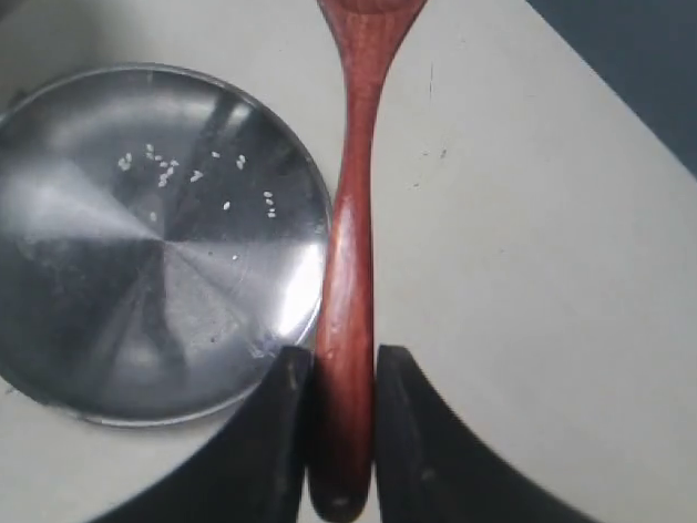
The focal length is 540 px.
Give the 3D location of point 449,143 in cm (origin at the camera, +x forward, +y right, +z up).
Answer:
(41.1, 7.6, 9.0)

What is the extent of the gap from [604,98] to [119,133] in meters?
0.41

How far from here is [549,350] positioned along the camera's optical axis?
1.403 ft

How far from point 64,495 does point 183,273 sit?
125 mm

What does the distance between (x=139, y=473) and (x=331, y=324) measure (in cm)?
23.6

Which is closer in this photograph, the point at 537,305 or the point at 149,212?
the point at 149,212

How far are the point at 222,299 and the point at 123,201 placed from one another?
78 mm

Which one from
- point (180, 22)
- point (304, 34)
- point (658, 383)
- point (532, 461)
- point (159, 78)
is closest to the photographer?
point (159, 78)

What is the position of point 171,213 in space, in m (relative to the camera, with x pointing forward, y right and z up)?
(0.315, -0.102, 0.028)

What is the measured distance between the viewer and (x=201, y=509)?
0.205ft

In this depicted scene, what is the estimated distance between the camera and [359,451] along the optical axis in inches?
4.04

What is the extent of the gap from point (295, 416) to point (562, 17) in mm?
493

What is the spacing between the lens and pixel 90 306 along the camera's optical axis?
0.955 ft

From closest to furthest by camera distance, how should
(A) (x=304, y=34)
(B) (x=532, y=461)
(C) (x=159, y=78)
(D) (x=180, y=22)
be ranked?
(C) (x=159, y=78), (D) (x=180, y=22), (A) (x=304, y=34), (B) (x=532, y=461)

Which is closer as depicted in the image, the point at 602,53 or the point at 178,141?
the point at 178,141

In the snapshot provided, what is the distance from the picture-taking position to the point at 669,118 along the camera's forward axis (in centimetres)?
51.0

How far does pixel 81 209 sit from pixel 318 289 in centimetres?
13.9

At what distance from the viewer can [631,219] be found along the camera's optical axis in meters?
0.48

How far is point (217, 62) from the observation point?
1.126 feet

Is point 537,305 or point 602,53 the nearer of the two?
point 537,305

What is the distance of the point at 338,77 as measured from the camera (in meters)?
0.38

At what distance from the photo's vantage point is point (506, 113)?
17.30 inches

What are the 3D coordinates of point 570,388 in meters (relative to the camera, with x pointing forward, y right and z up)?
(0.433, 0.173, -0.099)
